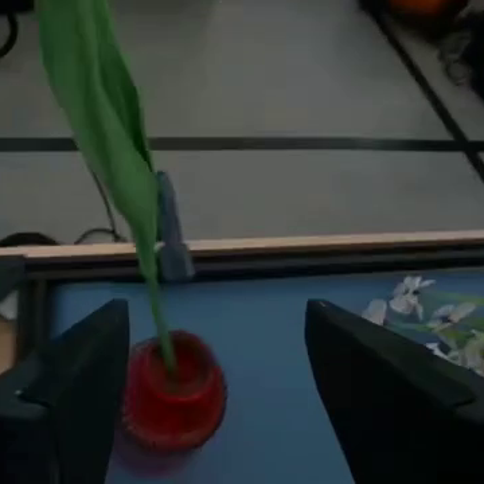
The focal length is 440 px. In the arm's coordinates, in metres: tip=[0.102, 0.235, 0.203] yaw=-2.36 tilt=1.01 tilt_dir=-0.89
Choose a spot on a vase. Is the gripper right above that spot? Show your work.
Vase: at (172, 394)
Where the gripper would land: (166, 439)
Error right in the image: about 0.001 m
Error up in the image: about 0.016 m
Image right, in the arm's axes = (cos(yaw), sin(yaw)) = (cos(-2.36), sin(-2.36)) = (-0.710, -0.704)
Image up, in the arm's axes = (-sin(yaw), cos(yaw)) = (0.704, -0.710)
Move = error right * image right + error up * image up = 0.001 * (-0.710, -0.704) + 0.016 * (0.704, -0.710) = (0.011, -0.012) m
New position = tip + move = (0.102, 0.235) + (0.011, -0.012) = (0.113, 0.223) m
Length of the move = sqrt(0.011^2 + (-0.012)^2) = 0.016 m
Lined up (within 0.02 m)? 0.016 < 0.02, so yes
